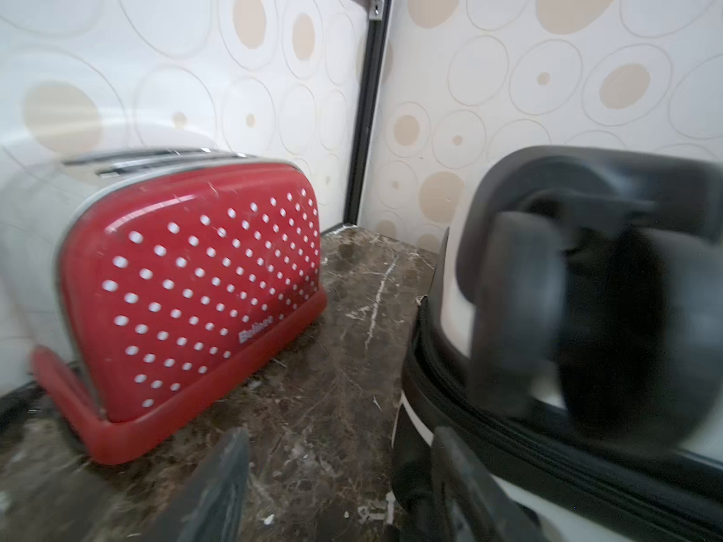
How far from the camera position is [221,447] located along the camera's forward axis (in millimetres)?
80

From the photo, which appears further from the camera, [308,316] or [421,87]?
[421,87]

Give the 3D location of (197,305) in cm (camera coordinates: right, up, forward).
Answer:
(-13.0, -2.6, 23.1)

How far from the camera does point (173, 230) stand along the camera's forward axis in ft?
0.665

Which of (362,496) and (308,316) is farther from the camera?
(308,316)

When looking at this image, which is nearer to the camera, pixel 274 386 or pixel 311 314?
pixel 274 386

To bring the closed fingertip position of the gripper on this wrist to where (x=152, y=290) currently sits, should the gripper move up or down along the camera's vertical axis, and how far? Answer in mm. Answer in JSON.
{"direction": "up", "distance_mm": 38}

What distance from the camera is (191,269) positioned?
22.0cm

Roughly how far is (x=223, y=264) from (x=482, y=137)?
56.3 centimetres

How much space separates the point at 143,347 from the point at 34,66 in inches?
9.37

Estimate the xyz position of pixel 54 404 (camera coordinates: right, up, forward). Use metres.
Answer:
(-0.265, -0.108, 0.243)

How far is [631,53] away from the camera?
1.612 feet

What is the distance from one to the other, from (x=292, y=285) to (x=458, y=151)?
481 mm

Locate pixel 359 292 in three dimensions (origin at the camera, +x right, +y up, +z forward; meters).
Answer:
(-0.006, -0.031, 0.484)

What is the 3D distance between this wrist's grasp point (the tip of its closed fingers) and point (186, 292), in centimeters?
18.1

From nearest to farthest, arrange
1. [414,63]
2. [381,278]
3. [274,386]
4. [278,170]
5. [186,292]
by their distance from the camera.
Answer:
[186,292] → [278,170] → [274,386] → [381,278] → [414,63]

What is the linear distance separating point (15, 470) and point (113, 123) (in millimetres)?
290

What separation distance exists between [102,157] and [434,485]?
0.335 meters

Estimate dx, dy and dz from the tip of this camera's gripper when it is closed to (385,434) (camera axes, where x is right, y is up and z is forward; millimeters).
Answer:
(28, -93, 193)

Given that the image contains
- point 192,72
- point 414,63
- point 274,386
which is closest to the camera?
point 274,386

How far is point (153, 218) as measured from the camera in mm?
191

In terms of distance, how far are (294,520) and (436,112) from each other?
2.174ft

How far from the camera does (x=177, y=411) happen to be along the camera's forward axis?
23.7 cm

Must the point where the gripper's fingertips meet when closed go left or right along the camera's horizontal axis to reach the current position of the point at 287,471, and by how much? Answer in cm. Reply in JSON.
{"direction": "left", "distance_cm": 5.4}

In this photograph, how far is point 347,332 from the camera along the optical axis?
39.9 cm

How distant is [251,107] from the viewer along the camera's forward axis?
43.0 cm

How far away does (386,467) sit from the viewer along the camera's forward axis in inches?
10.32
